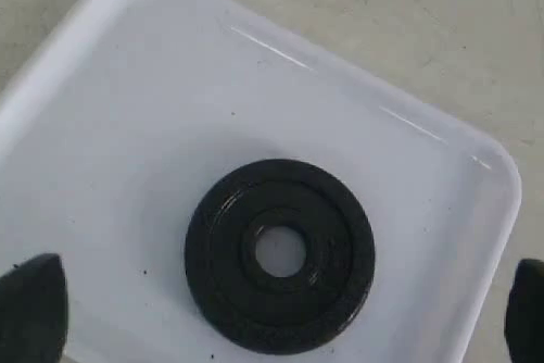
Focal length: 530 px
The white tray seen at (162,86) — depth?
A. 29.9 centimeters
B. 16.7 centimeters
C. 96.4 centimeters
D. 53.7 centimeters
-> A
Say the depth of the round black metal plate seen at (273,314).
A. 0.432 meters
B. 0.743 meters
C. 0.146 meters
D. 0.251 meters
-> D
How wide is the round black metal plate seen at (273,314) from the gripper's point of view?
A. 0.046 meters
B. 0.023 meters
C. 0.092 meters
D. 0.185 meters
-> C
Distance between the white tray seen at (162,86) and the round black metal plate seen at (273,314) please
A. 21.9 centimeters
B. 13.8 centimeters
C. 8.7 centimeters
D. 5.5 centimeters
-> B
